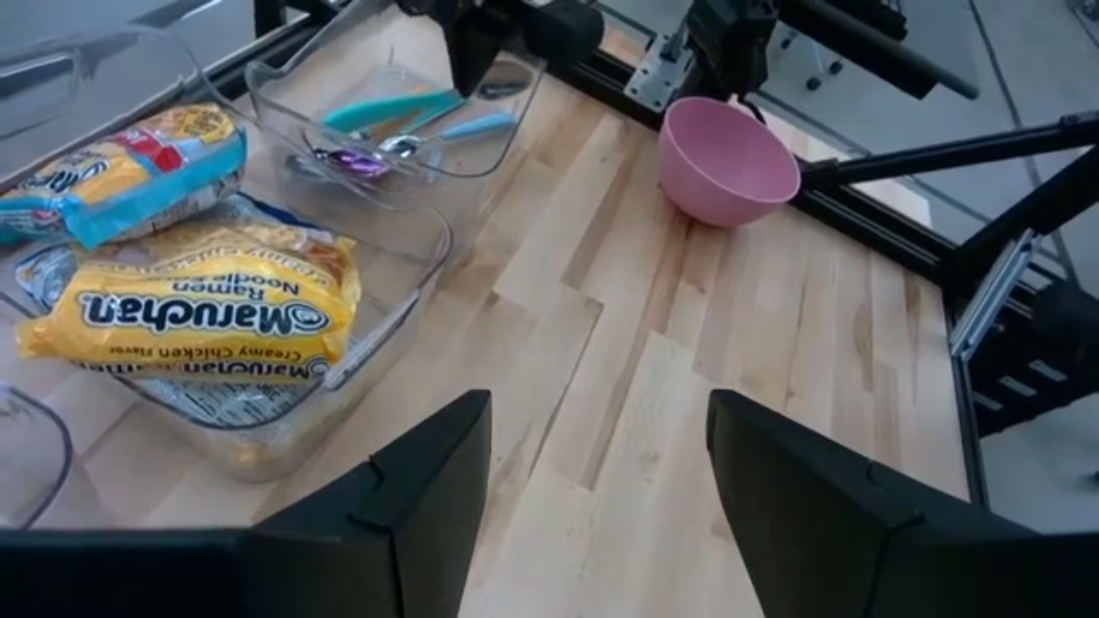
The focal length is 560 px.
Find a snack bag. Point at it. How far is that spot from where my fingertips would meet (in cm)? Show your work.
Where the fingertips would meet: pixel (606, 411), depth ≈ 11.0 cm
Snack bag: pixel (131, 182), depth ≈ 27.5 cm
Ahead = object depth - fingertip depth = 27.5 - 11.0 = 16.5 cm
Right of the fingertips ≈ -22.2 cm
Down from the fingertips ≈ -8.5 cm
Straight-line distance = sqrt(ahead^2 + right^2 + down^2) = sqrt(16.5^2 + (-22.2)^2 + (-8.5)^2) = 28.9 cm
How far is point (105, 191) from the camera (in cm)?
26.8
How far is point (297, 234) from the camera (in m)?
0.327
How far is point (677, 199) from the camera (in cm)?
55.1
